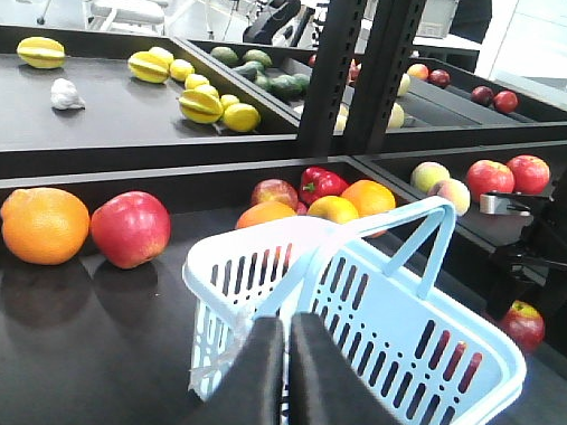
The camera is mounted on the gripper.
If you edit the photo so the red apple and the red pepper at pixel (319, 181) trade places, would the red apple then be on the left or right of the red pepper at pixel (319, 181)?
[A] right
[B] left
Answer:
[A]
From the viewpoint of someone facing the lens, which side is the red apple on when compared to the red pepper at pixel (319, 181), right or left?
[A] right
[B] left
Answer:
[A]
